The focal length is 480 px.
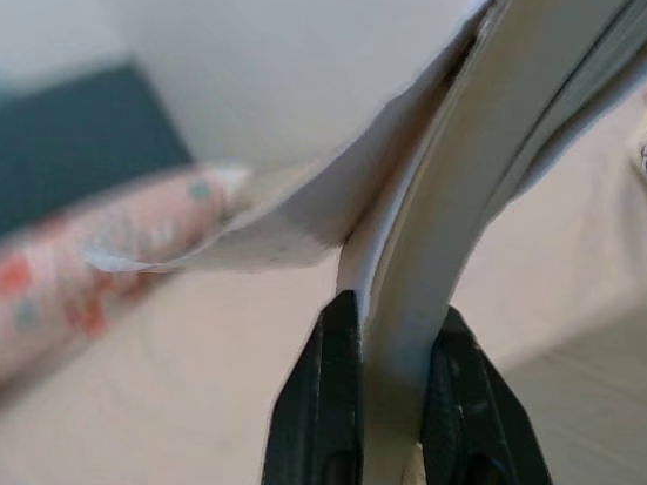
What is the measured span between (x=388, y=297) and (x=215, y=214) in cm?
81.2

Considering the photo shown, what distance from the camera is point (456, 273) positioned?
2.89 inches

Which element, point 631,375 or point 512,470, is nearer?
point 512,470

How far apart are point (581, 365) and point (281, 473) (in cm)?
24.2

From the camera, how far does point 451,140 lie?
68 mm

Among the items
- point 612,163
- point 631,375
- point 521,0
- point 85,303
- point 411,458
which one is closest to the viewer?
point 521,0

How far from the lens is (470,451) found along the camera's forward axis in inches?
2.57

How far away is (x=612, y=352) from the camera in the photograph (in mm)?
253

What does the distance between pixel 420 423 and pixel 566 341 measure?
0.761 feet

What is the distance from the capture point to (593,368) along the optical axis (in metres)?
0.25

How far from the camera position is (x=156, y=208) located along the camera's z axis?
0.81 meters

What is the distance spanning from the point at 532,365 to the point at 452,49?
24.4 centimetres

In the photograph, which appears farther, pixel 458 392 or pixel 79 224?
pixel 79 224

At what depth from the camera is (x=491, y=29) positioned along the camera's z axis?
6.3 cm

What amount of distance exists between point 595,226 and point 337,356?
365 mm

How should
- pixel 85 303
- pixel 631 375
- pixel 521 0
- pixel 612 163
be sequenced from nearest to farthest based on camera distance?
pixel 521 0
pixel 631 375
pixel 612 163
pixel 85 303

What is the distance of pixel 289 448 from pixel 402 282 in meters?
0.03

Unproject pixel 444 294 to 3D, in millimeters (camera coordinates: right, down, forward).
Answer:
(19, 8, 74)

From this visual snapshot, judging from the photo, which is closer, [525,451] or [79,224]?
[525,451]

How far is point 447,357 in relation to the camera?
0.250 ft

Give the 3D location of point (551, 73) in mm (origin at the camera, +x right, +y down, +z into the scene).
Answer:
(31, -23, 64)

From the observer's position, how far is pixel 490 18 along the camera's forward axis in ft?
0.21

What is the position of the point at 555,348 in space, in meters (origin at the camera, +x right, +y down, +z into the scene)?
(0.136, 0.062, 0.277)
